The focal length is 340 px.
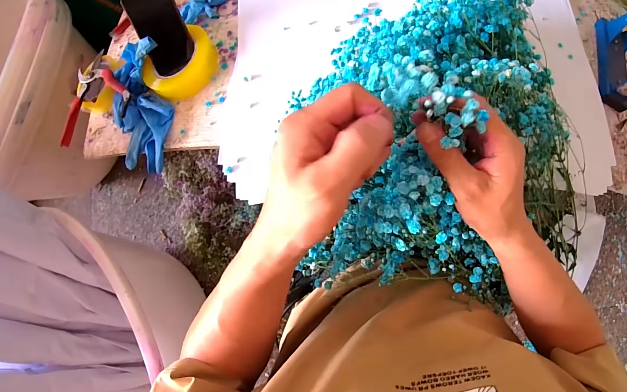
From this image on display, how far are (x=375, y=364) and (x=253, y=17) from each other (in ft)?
1.77

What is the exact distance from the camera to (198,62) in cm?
48.7

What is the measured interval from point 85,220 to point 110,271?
0.97 metres

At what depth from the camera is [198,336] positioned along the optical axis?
0.952ft

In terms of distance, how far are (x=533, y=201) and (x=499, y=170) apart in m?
0.27

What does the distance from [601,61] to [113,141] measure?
0.94 metres

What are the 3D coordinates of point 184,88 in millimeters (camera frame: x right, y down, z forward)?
(-212, -177, 501)

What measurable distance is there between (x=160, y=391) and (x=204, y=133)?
37.5 cm

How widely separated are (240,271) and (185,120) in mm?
367

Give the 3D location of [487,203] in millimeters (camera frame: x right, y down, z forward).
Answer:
(130, 3, 230)

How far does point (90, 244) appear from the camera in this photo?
56.2cm

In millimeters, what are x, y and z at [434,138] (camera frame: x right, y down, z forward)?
(90, -46, 242)

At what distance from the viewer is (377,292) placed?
331 mm

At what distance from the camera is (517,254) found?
25.3 cm

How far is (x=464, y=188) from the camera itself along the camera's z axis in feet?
0.76

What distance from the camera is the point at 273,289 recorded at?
25.5 cm

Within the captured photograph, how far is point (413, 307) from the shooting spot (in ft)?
1.00

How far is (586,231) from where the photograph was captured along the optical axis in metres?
0.95
